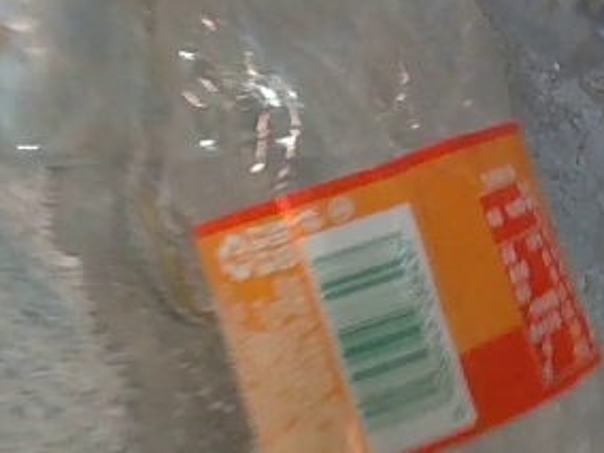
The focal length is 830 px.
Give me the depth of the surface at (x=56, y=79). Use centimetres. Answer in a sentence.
The surface at (x=56, y=79) sits about 16.6 cm away.
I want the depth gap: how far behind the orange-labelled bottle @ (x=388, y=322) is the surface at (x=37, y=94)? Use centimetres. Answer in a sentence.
The surface at (x=37, y=94) is 5.2 cm farther back.
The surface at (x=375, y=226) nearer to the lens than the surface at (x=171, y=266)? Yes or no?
yes
